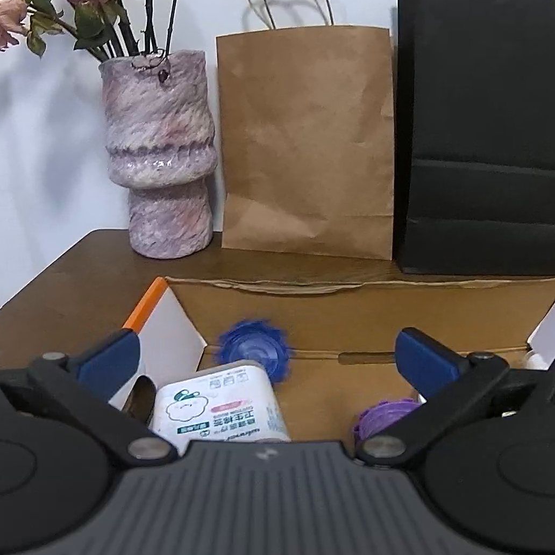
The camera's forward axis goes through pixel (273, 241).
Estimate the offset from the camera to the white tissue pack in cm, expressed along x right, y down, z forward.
(-2.4, 8.1, 17.7)
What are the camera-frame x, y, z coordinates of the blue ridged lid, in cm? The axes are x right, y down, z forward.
(-1.1, 8.2, 27.7)
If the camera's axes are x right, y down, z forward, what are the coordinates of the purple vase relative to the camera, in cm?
(-11.6, -8.0, 42.3)
